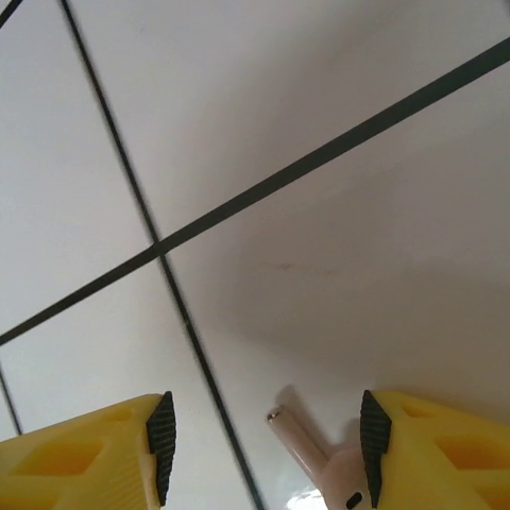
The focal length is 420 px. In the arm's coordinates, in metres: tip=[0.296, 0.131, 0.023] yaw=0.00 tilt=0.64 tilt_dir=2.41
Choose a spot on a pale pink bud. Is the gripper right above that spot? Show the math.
Pale pink bud: at (313, 452)
Spot straight below the gripper: (293, 393)
Gap right in the image ≈ 0.005 m
Gap up in the image ≈ -0.014 m
Image right, in the arm's axes = (cos(yaw), sin(yaw)) = (cos(0.00), sin(0.00)) = (1.000, 0.000)
Image up, in the arm's axes = (-sin(yaw), cos(yaw)) = (0.000, 1.000)
Move = gap right * image right + gap up * image up = 0.005 * (1.000, 0.000) + (-0.014) * (0.000, 1.000) = (0.005, -0.014) m
New position = tip + move = (0.296, 0.131) + (0.005, -0.014) = (0.301, 0.117) m
Distance to move = sqrt(0.005^2 + (-0.014)^2) = 0.015 m
Lined up (within 0.02 m)? 0.015 < 0.02, so yes
